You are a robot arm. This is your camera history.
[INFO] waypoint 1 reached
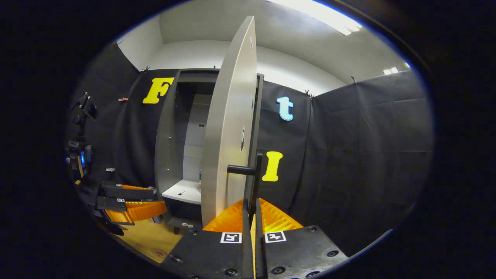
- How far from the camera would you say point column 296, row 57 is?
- 1572 millimetres
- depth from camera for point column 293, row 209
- 1084 millimetres
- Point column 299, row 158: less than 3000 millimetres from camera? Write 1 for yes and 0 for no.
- 1
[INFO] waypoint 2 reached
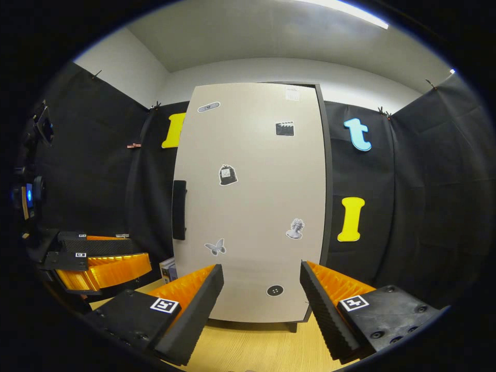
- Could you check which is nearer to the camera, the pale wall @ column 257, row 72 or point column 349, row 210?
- Point column 349, row 210
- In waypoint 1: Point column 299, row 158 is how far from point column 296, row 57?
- 1951 millimetres
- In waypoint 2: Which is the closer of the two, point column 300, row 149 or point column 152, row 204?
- Point column 300, row 149
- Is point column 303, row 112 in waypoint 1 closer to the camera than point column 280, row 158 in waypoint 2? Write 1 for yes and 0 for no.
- 0
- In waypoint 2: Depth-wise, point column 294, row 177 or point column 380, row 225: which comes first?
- Point column 294, row 177
